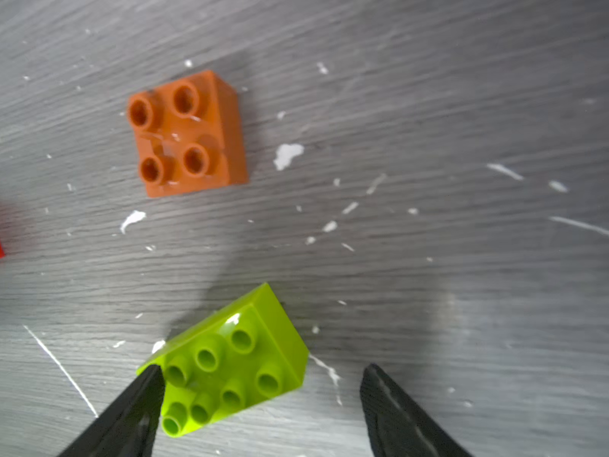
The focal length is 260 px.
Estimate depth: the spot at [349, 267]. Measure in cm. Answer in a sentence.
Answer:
The depth of the spot at [349, 267] is 9.4 centimeters.
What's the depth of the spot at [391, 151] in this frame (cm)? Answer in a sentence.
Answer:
The camera is separated from the spot at [391, 151] by 8.6 centimeters.
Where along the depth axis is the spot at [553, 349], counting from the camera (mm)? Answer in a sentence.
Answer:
The spot at [553, 349] appears at a camera distance of 90 millimeters.
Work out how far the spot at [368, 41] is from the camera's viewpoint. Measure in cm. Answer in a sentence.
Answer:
The spot at [368, 41] appears at a camera distance of 8.1 centimeters.
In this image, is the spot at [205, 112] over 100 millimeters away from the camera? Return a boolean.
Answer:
False
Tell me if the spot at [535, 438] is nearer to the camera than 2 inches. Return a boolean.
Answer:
False
